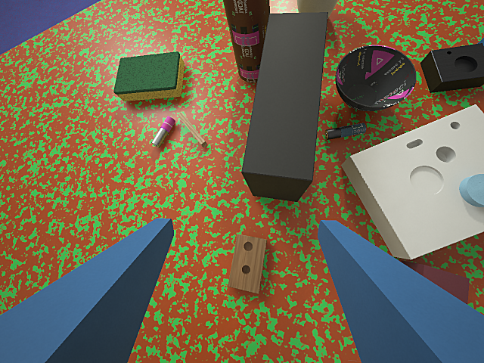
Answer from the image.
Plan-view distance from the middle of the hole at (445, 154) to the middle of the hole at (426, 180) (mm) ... 39 millimetres
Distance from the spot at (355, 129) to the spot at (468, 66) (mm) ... 170 millimetres
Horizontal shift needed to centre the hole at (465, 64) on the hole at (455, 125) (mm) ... 102 millimetres
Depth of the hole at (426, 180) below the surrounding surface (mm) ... 3 millimetres
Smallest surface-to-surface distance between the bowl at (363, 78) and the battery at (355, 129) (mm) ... 15 millimetres
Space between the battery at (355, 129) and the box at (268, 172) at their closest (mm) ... 27 millimetres
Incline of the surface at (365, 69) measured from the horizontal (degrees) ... 53°
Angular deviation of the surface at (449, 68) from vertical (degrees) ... 90°
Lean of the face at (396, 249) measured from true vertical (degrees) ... 0°
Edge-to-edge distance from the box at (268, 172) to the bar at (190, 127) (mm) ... 82 millimetres
